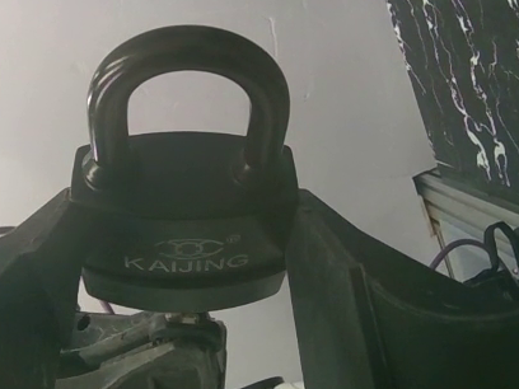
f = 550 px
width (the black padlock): 55 mm
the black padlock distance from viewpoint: 132 mm
